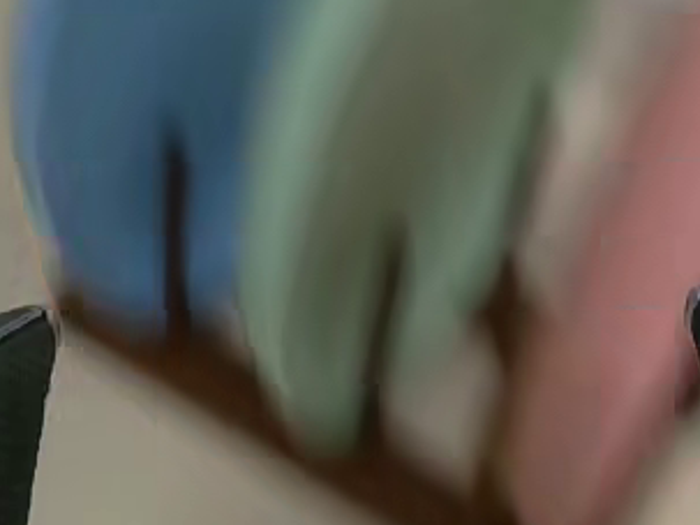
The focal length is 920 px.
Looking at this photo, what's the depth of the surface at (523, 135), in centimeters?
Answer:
31.6 cm
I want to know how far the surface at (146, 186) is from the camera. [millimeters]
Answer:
273 mm
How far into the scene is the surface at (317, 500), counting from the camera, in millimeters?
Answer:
280 mm
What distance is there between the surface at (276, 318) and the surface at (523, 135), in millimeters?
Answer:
145 mm
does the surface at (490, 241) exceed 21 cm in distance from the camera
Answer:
Yes
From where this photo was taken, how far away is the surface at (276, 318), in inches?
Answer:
8.1 in
